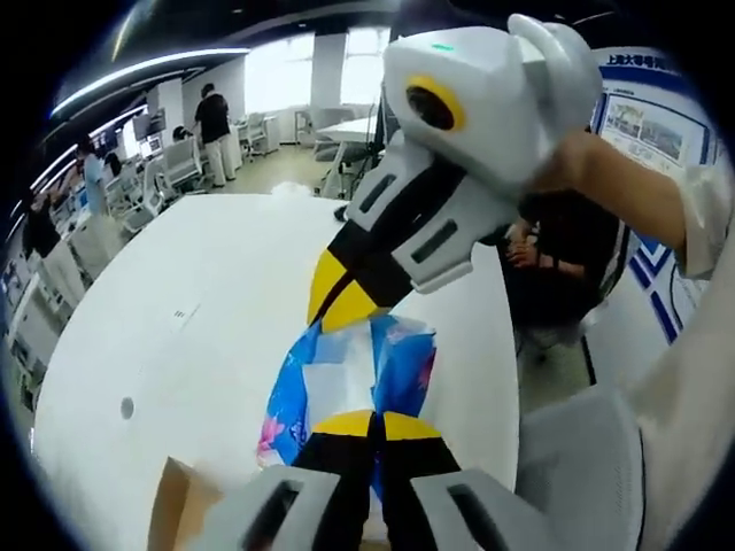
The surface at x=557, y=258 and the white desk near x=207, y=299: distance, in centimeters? Around 103.6cm.
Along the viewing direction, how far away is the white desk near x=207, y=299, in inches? Around 14.7in.
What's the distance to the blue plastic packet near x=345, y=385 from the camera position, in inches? Around 5.1in.
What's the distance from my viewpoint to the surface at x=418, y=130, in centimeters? Around 8.5cm.
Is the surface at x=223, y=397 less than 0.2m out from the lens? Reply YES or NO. NO.
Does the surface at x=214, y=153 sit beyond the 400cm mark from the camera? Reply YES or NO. NO.
